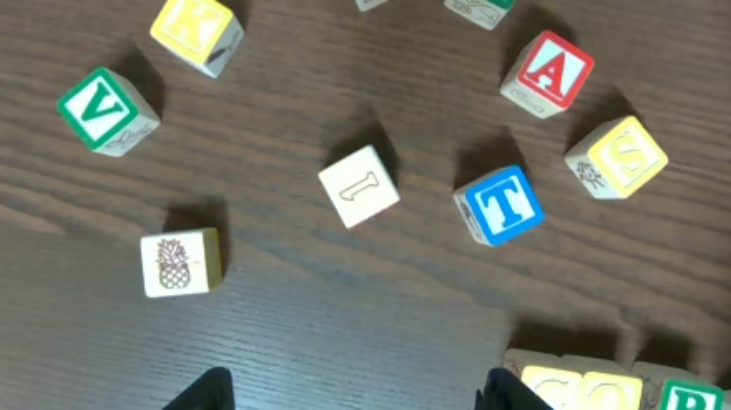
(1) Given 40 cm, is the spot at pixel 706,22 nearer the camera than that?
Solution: Yes
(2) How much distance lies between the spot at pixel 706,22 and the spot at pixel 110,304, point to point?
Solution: Best guess: 35.5 cm.
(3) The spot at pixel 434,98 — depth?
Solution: Roughly 29.0 cm from the viewpoint.
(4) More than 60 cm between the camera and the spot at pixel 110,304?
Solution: No
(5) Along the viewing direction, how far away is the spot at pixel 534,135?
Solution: Close to 29.2 cm.
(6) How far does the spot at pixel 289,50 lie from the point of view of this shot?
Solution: 28.7 cm or so.
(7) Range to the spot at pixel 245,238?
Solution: Roughly 28.6 cm.
